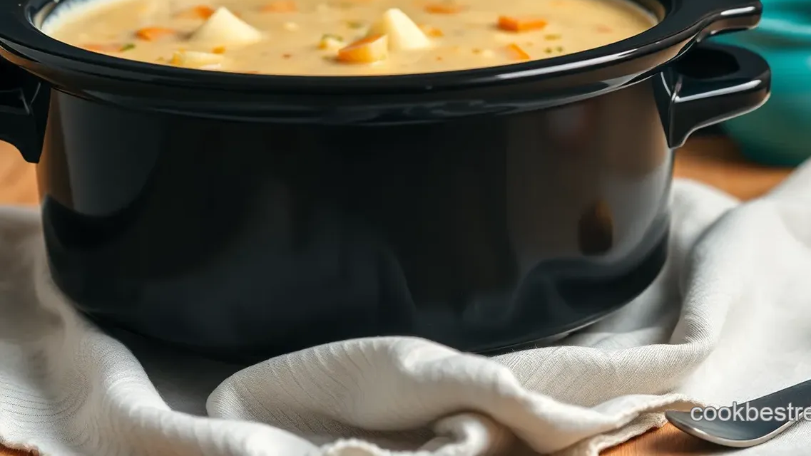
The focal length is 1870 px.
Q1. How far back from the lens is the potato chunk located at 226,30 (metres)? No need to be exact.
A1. 0.74

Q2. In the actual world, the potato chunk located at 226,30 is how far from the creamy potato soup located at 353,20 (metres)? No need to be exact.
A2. 0.07

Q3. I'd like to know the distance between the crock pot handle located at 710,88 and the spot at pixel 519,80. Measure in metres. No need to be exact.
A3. 0.12

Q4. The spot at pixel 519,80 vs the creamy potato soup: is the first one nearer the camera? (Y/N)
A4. Y

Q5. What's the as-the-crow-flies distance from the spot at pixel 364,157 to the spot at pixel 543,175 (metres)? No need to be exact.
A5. 0.07

